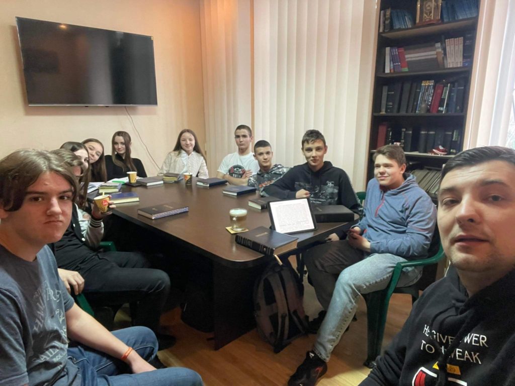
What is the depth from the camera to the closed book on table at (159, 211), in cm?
194.6
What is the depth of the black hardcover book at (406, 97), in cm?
275.6
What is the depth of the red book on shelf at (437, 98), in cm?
260.0
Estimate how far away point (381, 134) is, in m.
2.936
